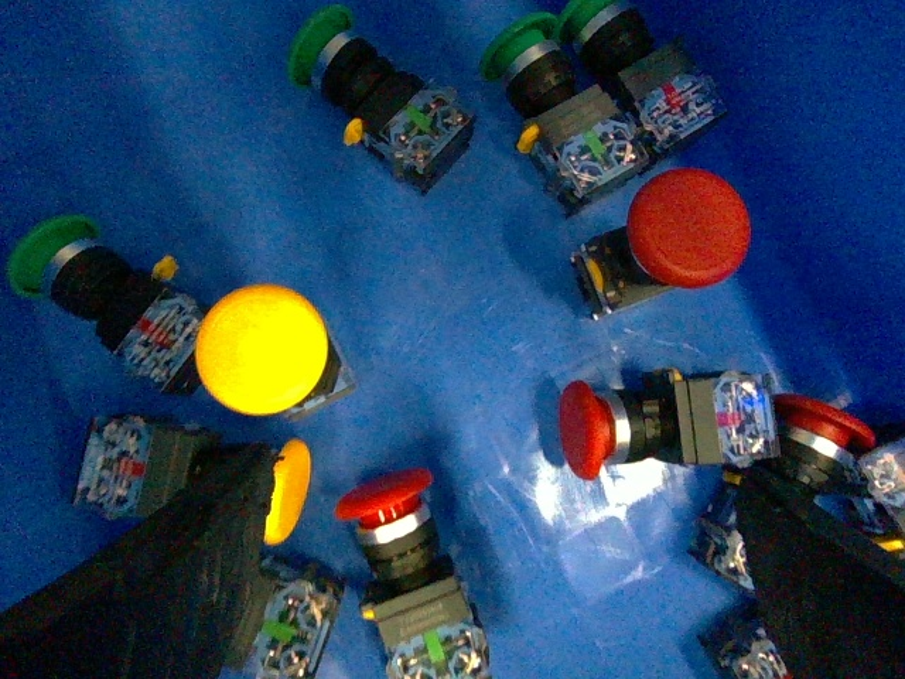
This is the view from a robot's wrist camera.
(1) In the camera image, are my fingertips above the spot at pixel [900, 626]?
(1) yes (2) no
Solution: 1
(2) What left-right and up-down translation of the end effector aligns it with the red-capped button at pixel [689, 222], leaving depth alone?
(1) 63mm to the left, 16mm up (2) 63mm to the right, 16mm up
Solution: 2
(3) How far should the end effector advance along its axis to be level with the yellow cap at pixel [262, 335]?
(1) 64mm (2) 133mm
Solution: 1
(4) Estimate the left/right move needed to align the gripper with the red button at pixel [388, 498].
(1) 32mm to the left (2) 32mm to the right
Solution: 1
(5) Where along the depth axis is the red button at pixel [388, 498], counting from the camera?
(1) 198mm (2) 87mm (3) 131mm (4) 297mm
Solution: 1
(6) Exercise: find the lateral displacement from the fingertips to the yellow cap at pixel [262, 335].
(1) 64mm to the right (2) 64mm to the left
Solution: 2
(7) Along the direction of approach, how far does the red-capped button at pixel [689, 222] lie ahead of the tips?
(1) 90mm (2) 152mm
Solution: 1
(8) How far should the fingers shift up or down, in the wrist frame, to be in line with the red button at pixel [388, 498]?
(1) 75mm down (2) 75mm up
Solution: 1
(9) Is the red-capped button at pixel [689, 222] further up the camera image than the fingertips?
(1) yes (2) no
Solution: 1
